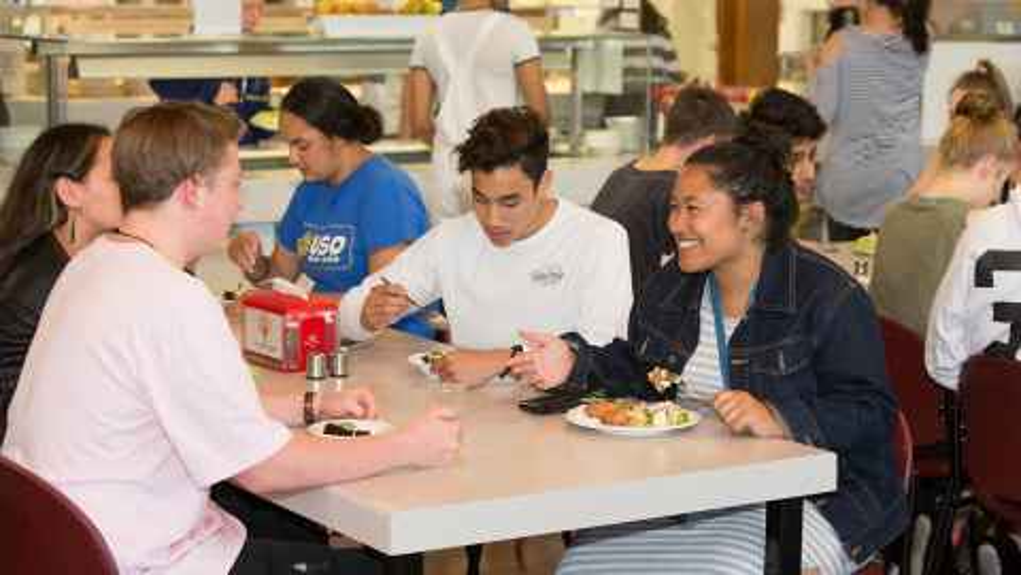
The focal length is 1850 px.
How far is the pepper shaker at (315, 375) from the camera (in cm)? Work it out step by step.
Edges: (318, 352), (315, 392)
True size ≈ 7.2 cm
Size in the image = √((318 − 315)² + (392 − 352)²) = 40 px
Depth = focal length × true size ÷ size in the image = 1850 × 7.2 ÷ 40 = 333.0 cm
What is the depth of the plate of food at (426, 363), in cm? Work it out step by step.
Edges: (408, 358), (442, 358)
True size ≈ 6.3 cm
Size in the image = 442 − 408 = 34 px
Depth = focal length × true size ÷ size in the image = 1850 × 6.3 ÷ 34 = 342.8 cm
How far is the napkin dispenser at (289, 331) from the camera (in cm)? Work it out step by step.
Edges: (240, 331), (337, 331)
True size ≈ 18.6 cm
Size in the image = 337 − 240 = 97 px
Depth = focal length × true size ÷ size in the image = 1850 × 18.6 ÷ 97 = 354.7 cm
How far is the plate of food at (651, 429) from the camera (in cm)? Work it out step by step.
Edges: (566, 421), (700, 417)
True size ≈ 21.2 cm
Size in the image = √((700 − 566)² + (421 − 417)²) = 134 px
Depth = focal length × true size ÷ size in the image = 1850 × 21.2 ÷ 134 = 292.7 cm
